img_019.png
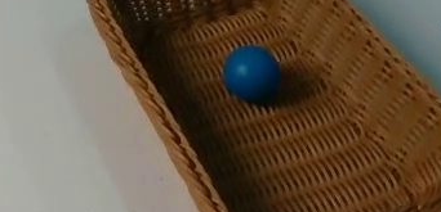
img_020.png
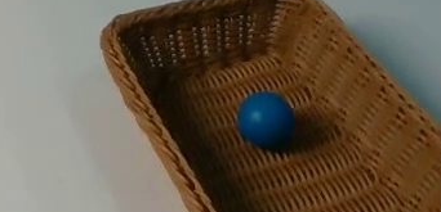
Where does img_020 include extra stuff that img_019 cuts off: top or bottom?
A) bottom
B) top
B) top
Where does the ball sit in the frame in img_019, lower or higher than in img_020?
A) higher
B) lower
A) higher
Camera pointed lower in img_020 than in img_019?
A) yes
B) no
B) no
